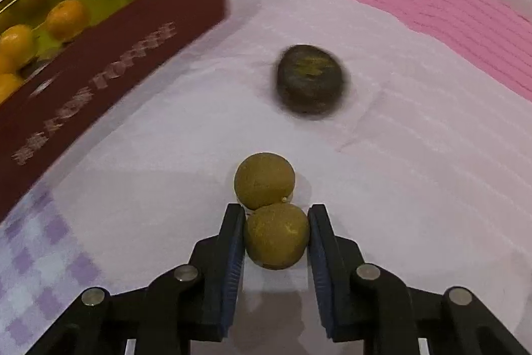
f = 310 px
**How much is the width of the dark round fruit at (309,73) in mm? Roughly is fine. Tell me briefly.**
Around 35 mm across.

